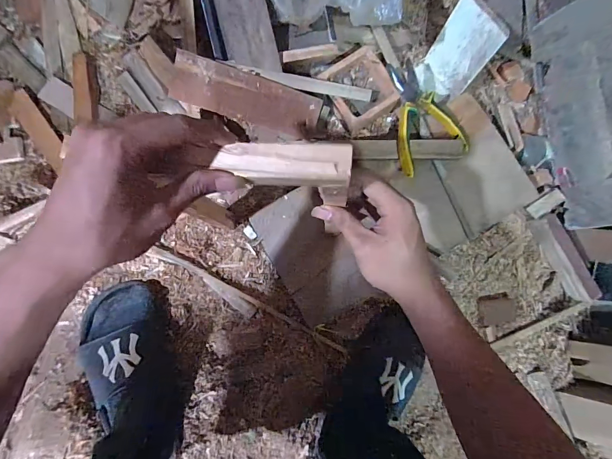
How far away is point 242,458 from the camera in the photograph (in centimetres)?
52.6

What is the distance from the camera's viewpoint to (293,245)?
524 millimetres

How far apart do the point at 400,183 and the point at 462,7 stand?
0.256 meters

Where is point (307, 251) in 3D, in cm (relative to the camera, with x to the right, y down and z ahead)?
(0.3, 3.3, 52.3)

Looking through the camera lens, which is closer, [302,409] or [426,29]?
[302,409]

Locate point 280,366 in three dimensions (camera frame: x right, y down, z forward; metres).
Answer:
(-0.038, 0.203, 0.518)

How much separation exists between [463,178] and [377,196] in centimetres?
26.6

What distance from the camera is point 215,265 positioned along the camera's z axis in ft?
1.722

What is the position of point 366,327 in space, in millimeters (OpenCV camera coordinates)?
(94, 153, 542)

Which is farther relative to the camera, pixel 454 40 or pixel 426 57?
pixel 426 57

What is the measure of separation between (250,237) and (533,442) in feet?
1.303

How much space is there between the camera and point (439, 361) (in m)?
0.331

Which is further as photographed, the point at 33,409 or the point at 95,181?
the point at 33,409

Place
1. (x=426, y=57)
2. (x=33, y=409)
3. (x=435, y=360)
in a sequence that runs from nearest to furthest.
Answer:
(x=435, y=360), (x=33, y=409), (x=426, y=57)

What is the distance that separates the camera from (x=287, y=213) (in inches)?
20.52

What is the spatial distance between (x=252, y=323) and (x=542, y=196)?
1.641ft

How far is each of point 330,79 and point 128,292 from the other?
0.433 meters

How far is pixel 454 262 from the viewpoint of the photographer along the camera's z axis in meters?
0.566

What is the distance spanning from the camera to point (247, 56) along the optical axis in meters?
0.467

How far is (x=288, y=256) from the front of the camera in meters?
0.526

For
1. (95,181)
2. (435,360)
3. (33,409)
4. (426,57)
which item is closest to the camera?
(95,181)

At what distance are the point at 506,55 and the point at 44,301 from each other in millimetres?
749

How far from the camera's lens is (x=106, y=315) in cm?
48.9
